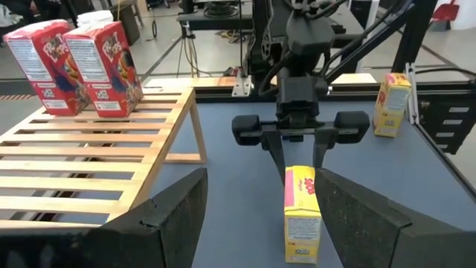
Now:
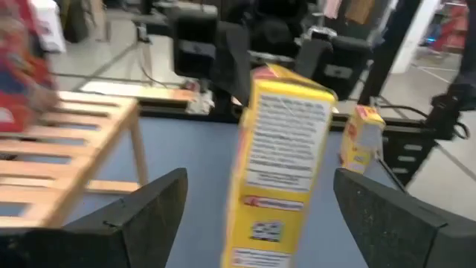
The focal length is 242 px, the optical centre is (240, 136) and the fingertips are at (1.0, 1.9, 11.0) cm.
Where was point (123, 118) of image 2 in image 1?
[186, 105]
